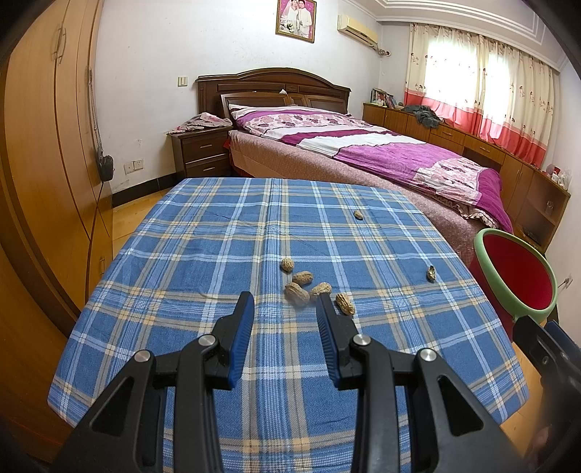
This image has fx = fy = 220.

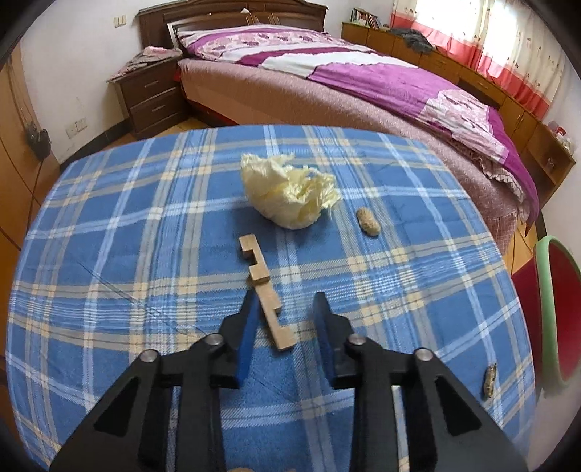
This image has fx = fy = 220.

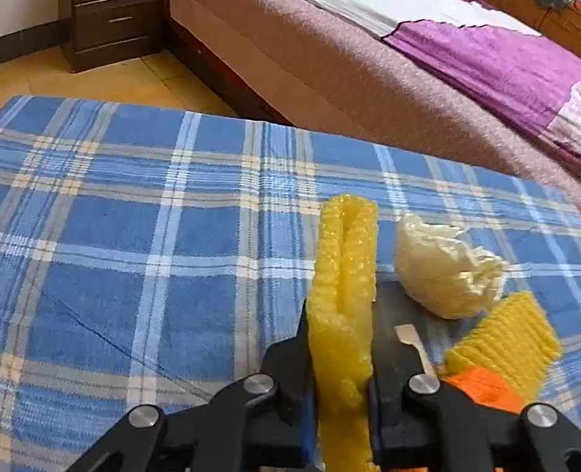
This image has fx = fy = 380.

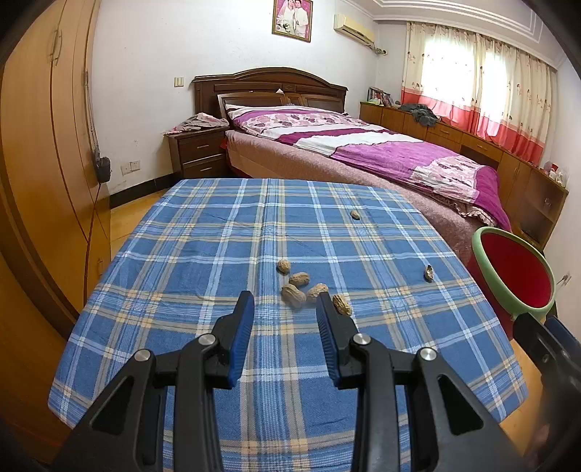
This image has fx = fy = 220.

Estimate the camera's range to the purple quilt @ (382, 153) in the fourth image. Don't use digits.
Thirty-nine inches
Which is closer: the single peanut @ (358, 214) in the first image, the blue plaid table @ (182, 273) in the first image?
The blue plaid table
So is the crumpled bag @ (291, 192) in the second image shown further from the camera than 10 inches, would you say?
No
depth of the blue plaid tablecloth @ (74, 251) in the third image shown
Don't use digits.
Seven inches
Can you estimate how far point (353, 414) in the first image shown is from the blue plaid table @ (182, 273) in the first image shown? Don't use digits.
Ten inches
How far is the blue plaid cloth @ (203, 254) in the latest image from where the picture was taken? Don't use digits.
Twelve inches
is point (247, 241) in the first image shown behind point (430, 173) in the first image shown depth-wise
No
